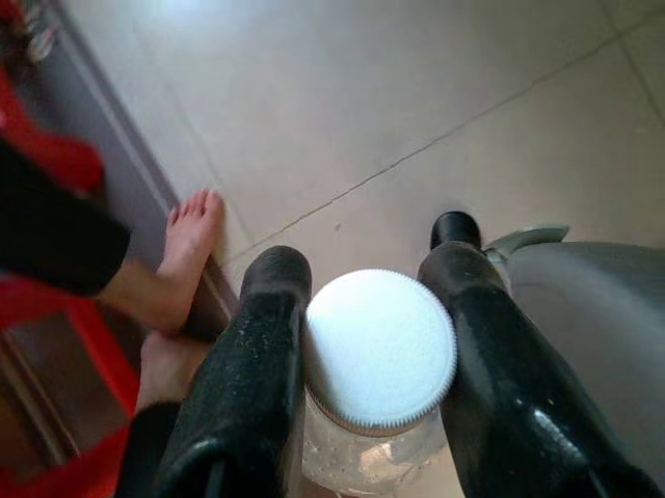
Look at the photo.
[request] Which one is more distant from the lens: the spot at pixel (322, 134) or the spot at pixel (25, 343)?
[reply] the spot at pixel (25, 343)
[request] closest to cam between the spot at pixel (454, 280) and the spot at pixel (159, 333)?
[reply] the spot at pixel (454, 280)
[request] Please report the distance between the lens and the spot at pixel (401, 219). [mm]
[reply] 626mm
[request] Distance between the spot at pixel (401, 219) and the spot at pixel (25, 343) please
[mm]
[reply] 771mm
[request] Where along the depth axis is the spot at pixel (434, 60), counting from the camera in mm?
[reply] 596mm
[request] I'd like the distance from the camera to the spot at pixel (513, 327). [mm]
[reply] 66mm
